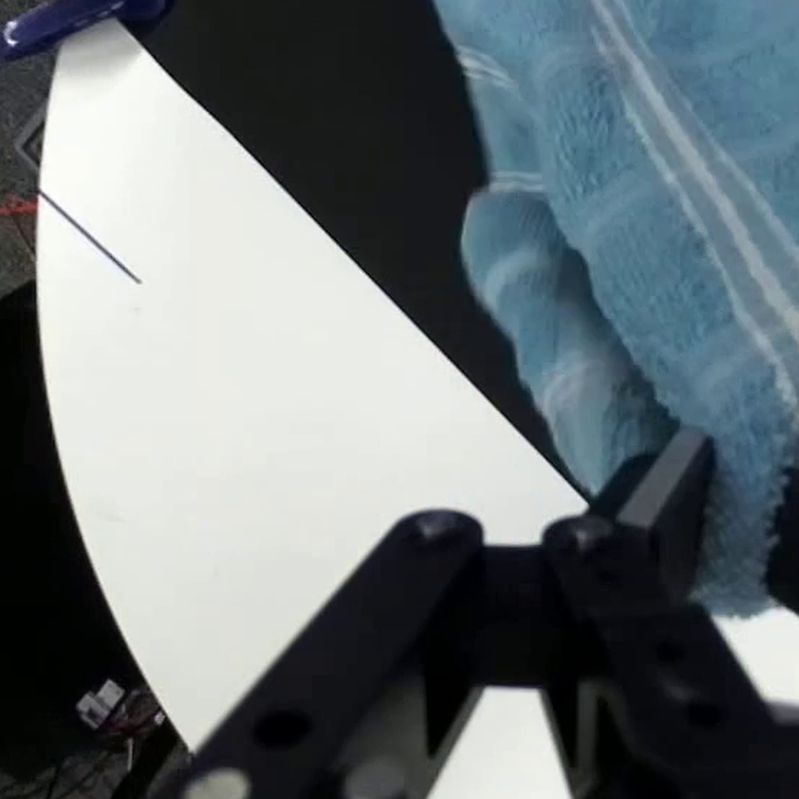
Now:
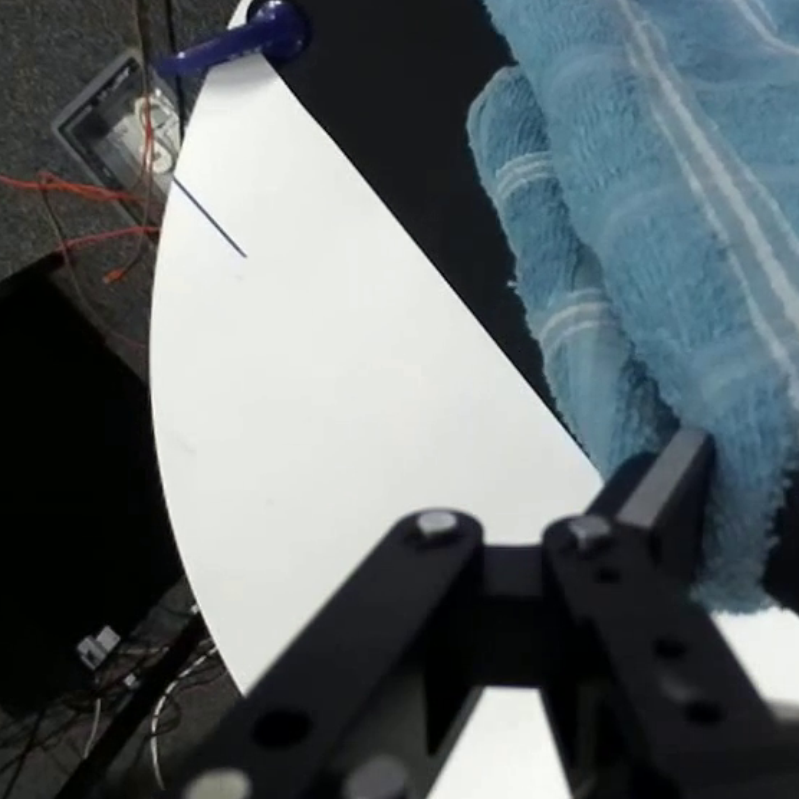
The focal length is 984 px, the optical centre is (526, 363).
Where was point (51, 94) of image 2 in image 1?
[10, 110]
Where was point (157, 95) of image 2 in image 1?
hidden
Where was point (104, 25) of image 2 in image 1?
hidden
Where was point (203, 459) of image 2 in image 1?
[130, 528]
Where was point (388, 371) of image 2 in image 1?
[332, 413]
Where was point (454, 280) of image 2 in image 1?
[399, 295]
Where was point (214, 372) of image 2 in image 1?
[127, 426]
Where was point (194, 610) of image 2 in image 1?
hidden
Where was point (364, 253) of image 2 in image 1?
[283, 268]
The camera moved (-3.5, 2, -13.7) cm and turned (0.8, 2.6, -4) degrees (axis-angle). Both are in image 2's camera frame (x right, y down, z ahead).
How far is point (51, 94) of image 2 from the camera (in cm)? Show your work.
Same point in image 1: (10, 110)
Lens distortion: small
Corrected for the turn = (10, 110) rotated by (-0.8, -2.6, 4) degrees = (-27, 81)
Parallax in x = -27 − 51 = -78 px
Pixels from centre = -27 − 526 = -553 px
Depth = (focal length × move right − pixels from centre × move ahead) ÷ parallax = (984 × (-3.5) − (-553) × (-13.7)) ÷ (-78) = (-3444 − 7576.1) ÷ (-78) = -11020.1 ÷ (-78) = 141.3 cm
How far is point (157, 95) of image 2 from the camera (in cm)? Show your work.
Same point in image 1: hidden, so can't triangulate
Estimated depth ≈ 140.6 cm
